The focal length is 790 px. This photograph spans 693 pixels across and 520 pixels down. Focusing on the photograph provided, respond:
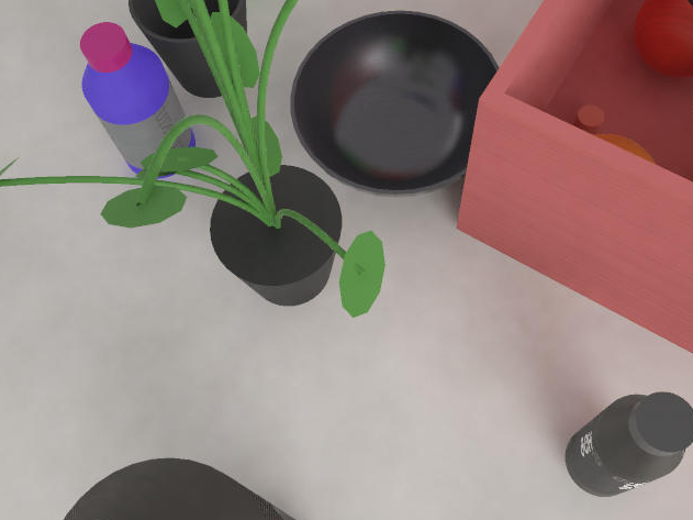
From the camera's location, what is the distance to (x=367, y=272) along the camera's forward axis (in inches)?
16.22

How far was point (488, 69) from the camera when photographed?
586 millimetres

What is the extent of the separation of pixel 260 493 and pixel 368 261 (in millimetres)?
201

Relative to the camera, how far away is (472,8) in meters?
0.662

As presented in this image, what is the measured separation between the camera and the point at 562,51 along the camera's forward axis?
0.546m

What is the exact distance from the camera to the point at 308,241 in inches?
19.91

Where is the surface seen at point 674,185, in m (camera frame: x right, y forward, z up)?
(0.167, 0.405, 0.038)

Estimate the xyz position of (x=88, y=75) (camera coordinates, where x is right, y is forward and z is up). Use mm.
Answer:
(-172, 526, 123)

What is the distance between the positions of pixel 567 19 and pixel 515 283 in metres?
0.183

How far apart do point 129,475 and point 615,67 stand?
1.651ft

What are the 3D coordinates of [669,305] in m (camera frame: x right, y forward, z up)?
(0.204, 0.504, -0.028)

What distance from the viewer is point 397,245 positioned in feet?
1.920

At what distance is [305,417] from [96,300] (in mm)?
179

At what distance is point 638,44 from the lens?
600 millimetres

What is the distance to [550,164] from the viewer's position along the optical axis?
1.460 ft

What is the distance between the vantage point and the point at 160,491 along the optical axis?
0.273 meters

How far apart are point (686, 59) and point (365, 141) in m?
0.241

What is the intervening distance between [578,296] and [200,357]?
0.889 feet
